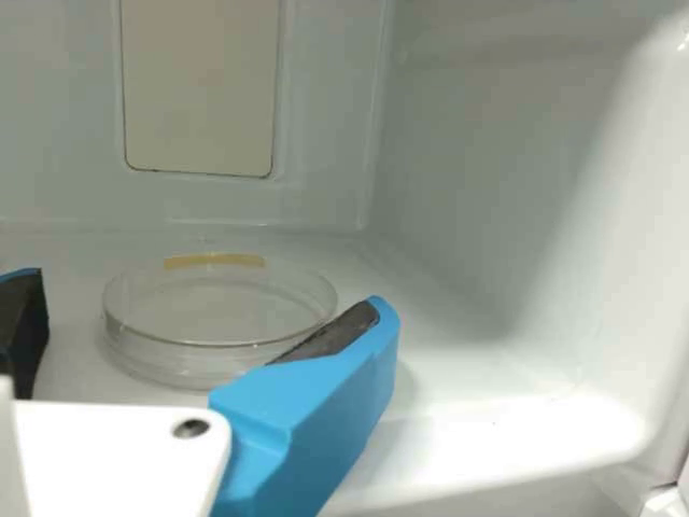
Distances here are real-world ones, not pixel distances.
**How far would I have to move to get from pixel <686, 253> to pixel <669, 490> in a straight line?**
7.4 centimeters.

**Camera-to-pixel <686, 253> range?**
13.3 centimeters.

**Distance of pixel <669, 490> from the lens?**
14.8 centimeters.

